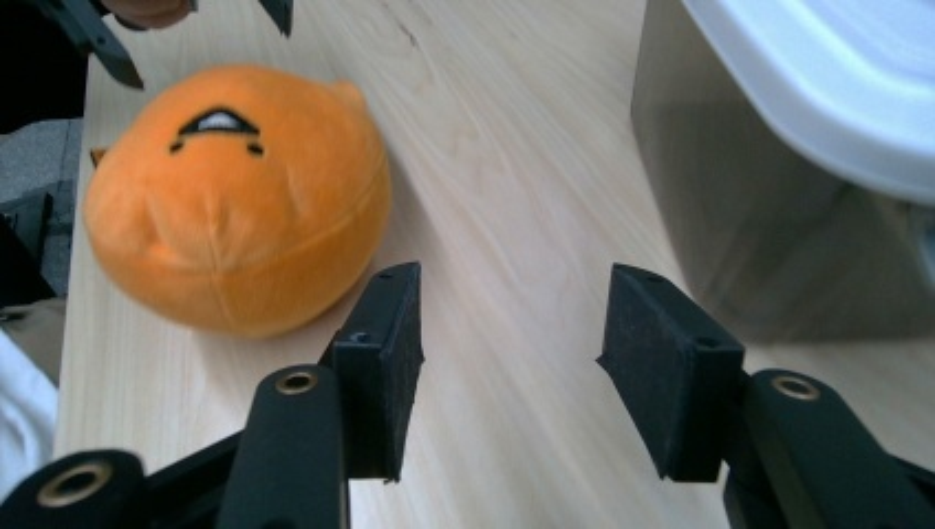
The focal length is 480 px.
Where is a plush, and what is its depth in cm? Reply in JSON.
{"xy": [239, 195], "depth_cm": 16.9}
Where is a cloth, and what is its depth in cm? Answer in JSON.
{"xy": [27, 391], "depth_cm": 30.8}
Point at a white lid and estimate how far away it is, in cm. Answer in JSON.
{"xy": [830, 60], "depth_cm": 13.4}
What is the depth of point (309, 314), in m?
0.208
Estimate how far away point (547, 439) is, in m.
0.206
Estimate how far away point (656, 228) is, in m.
0.276
